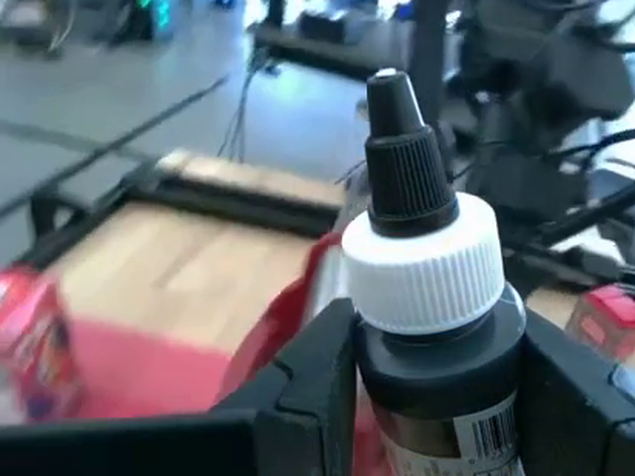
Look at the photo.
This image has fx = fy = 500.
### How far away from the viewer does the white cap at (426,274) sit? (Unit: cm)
The white cap at (426,274) sits about 7.7 centimeters away.

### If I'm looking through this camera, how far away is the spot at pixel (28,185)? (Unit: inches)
It's about 90.1 inches away.

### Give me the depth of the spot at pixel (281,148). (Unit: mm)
Approximately 2801 millimeters.

